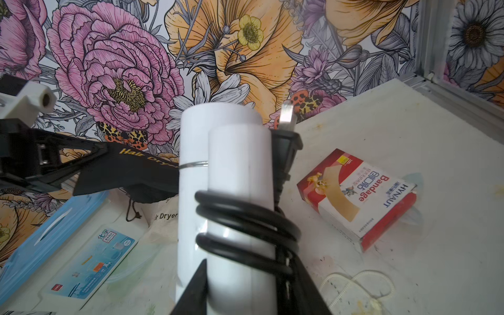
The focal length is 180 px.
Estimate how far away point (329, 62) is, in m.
0.449
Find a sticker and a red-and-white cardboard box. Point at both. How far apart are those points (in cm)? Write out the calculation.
Sticker: pixel (93, 263), depth ≈ 47.3 cm
Red-and-white cardboard box: pixel (361, 199), depth ≈ 26.1 cm
Gap in the image plane ≈ 61.5 cm
Depth gap = 47.3 - 26.1 = 21.2 cm
Total distance = sqrt(gap in the image plane^2 + depth gap^2) = sqrt(61.5^2 + 21.2^2) = 65.1 cm
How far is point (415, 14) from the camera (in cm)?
38.3
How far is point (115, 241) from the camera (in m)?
0.498
